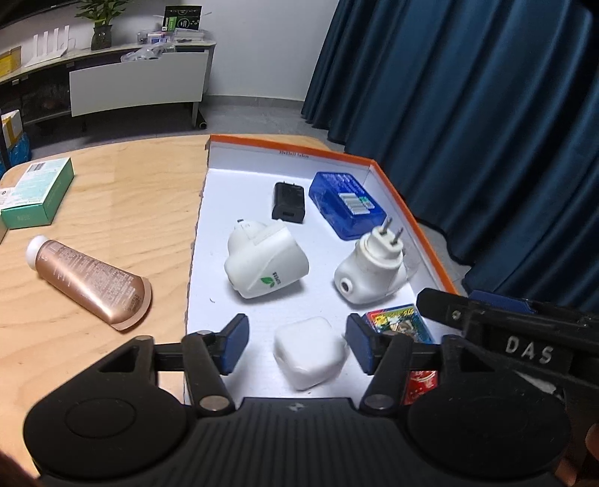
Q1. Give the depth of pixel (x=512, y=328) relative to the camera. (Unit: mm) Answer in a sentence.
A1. Measured from the camera, pixel (x=512, y=328) is 89 mm away.

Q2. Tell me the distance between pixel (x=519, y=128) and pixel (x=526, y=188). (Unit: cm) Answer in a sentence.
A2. distance from pixel (x=519, y=128) to pixel (x=526, y=188) is roughly 22.1 cm

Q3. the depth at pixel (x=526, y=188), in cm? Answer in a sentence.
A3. Pixel (x=526, y=188) appears at a camera distance of 73.5 cm.

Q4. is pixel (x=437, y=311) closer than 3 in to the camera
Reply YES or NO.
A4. NO

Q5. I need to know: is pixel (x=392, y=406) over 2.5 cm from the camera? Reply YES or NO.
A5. YES

